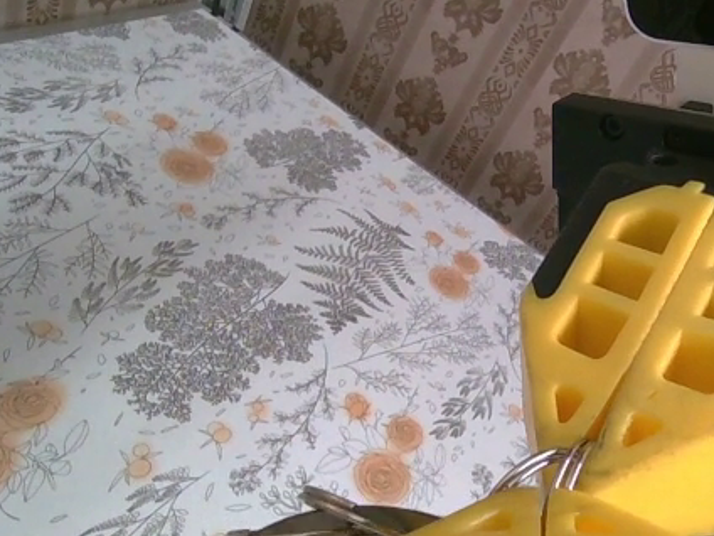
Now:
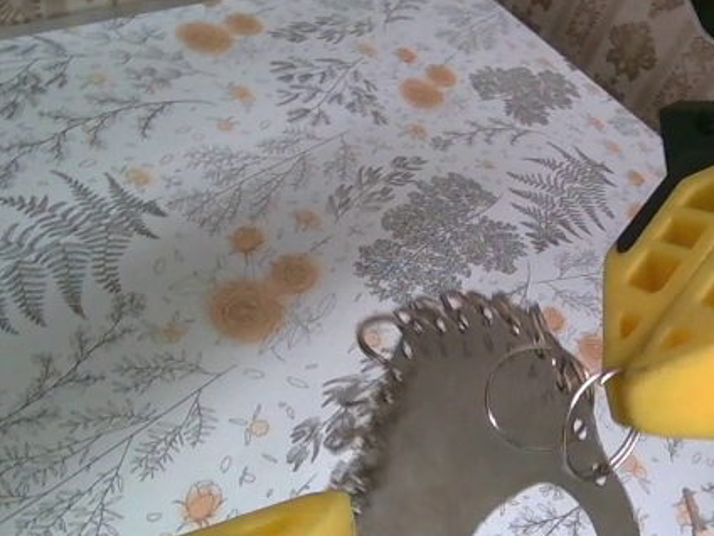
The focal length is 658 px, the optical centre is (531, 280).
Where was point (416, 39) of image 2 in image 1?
[177, 103]
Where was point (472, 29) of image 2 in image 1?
[244, 88]
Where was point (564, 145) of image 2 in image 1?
[356, 210]
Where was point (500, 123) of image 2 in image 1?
[283, 193]
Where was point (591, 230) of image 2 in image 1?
[392, 300]
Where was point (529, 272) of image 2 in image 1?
[326, 356]
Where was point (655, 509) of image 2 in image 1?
out of view
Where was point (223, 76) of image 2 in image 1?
out of view
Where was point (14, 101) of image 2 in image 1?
out of view
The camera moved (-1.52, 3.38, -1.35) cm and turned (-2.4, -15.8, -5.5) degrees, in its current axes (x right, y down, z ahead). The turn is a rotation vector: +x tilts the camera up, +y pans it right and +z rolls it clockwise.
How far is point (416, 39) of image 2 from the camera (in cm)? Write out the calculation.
Match in image 1: (177, 103)
Lens distortion: small
Corrected for the turn = (177, 103) rotated by (2.4, 15.8, 5.5) degrees = (400, 69)
Disparity in y = 69 - 39 = 30 px
Pixels from centre = 69 - 280 = -211 px
Depth = (focal length * move down - pixels from centre * move ahead) / disparity = (658 * 3.38 - (-211) * (-1.35)) / 30 = (2224.04 - 284.85) / 30 = 1939.19 / 30 = 64.6 cm
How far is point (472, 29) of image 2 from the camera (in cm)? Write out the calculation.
Match in image 1: (244, 88)
Lens distortion: small
Corrected for the turn = (244, 88) rotated by (2.4, 15.8, 5.5) degrees = (458, 56)
Disparity in y = 56 - 29 = 27 px
Pixels from centre = 56 - 280 = -224 px
Depth = (focal length * move down - pixels from centre * move ahead) / disparity = (658 * 3.38 - (-224) * (-1.35)) / 27 = (2224.04 - 302.4) / 27 = 1921.64 / 27 = 71.2 cm
